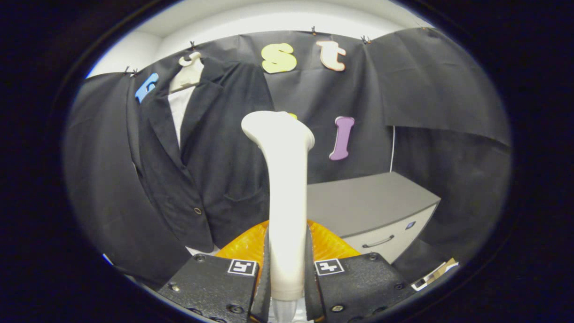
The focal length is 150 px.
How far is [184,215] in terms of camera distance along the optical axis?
33.1 cm

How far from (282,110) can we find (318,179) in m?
0.506

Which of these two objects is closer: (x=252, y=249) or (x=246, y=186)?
(x=252, y=249)

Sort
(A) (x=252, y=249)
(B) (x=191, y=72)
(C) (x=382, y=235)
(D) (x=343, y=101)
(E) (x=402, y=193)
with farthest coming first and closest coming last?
(D) (x=343, y=101) → (E) (x=402, y=193) → (C) (x=382, y=235) → (B) (x=191, y=72) → (A) (x=252, y=249)

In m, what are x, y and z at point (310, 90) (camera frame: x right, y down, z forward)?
(0.120, -0.430, 0.726)

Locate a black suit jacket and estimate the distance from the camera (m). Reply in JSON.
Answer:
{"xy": [205, 153], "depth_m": 0.317}

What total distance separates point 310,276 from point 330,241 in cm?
4.1

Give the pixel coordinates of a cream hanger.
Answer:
(187,74)

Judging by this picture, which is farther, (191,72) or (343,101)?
(343,101)

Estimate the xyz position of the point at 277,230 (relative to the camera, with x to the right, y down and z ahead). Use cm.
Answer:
(-0.7, 6.1, 10.8)

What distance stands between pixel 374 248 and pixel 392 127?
0.870m

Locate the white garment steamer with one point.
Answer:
(285, 177)

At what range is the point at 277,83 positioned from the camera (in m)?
0.705

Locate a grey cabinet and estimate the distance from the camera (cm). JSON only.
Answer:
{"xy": [374, 200], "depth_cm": 43.7}

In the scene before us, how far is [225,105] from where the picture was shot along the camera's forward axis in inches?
12.12

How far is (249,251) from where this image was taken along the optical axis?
8.4 cm

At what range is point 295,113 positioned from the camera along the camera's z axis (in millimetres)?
759

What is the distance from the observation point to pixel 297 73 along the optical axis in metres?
0.696

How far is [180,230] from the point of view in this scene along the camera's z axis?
33.9cm

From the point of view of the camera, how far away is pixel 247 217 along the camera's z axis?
353mm

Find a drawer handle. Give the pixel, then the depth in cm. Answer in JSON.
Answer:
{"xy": [378, 243], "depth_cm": 34.0}

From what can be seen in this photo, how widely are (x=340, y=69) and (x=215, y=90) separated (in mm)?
753
